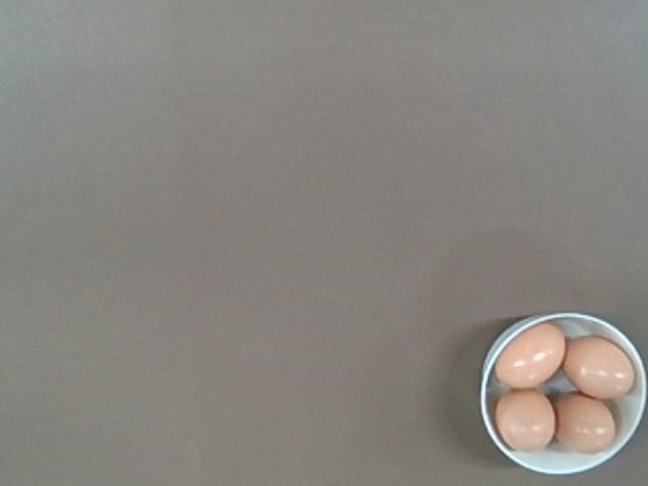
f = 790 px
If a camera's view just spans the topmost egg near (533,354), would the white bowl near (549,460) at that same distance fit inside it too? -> no
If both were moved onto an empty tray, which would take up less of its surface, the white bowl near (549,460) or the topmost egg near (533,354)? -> the topmost egg
